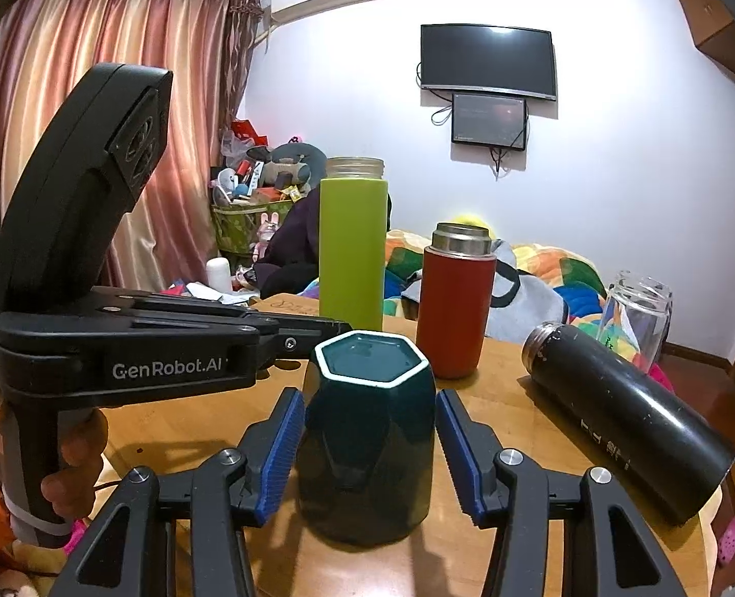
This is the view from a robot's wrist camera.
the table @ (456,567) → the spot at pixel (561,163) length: 1803 millimetres
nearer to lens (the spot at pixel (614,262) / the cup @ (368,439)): the cup @ (368,439)
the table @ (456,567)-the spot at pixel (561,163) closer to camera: the table @ (456,567)
